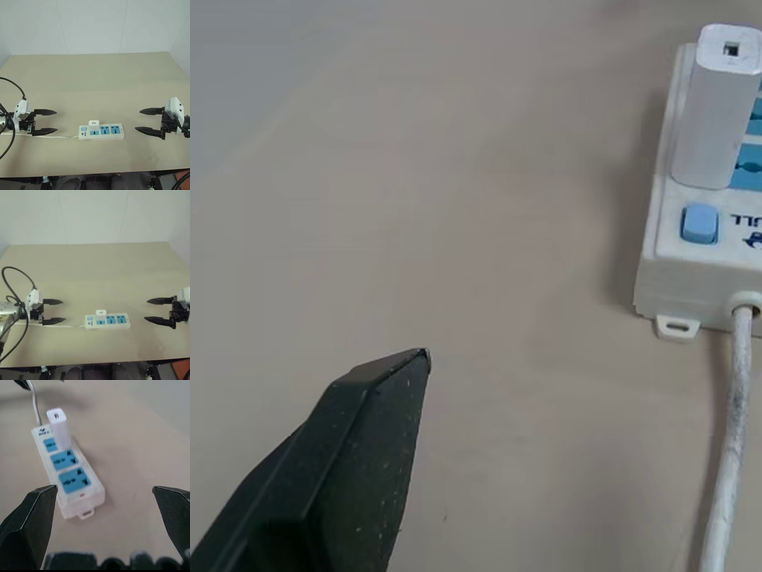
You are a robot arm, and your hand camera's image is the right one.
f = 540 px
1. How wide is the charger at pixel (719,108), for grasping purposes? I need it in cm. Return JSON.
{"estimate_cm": 2.0}
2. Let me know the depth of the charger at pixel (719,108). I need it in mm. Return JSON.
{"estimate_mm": 164}
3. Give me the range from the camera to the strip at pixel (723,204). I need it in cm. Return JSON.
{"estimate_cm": 18.0}
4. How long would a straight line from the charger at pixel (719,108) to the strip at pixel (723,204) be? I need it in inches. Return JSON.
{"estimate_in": 1.2}
